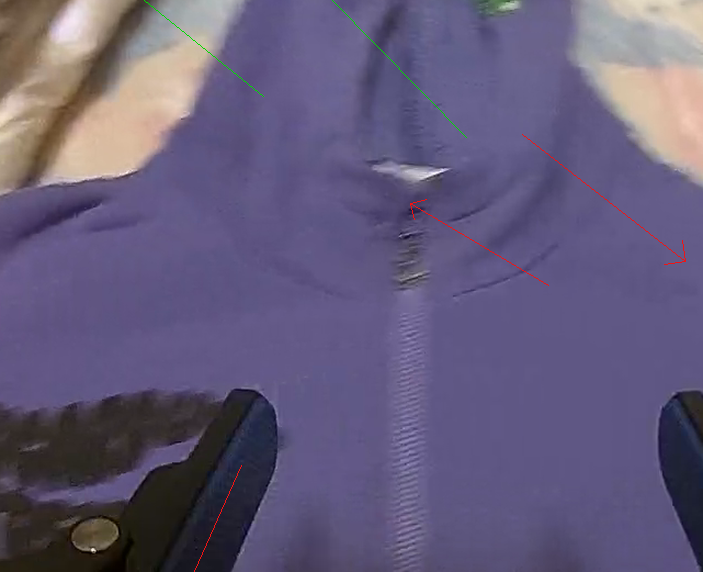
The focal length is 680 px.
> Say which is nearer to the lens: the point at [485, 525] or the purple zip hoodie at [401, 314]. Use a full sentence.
Between the point at [485, 525] and the purple zip hoodie at [401, 314], the one that comes first in depth is the point at [485, 525].
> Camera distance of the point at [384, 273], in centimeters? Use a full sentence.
Along the camera's viewing axis, the point at [384, 273] is 27.9 cm out.
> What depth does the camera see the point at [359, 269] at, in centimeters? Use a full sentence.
Seen from the camera, the point at [359, 269] lies at a depth of 27.9 cm.
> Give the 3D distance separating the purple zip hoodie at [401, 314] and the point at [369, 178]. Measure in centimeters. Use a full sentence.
Measured point to point, the purple zip hoodie at [401, 314] and the point at [369, 178] are 6.7 cm apart.
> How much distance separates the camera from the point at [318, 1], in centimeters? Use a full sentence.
In this image, the depth of the point at [318, 1] is roughly 35.6 cm.
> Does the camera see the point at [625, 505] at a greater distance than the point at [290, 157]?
nope
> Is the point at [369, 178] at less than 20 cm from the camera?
nope
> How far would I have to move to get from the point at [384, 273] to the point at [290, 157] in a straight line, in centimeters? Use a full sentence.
The estimated distance from the point at [290, 157] to the point at [384, 273] is 6.9 cm.
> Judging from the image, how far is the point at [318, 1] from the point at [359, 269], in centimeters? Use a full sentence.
As the crow flies, the point at [318, 1] to the point at [359, 269] is 17.1 cm.
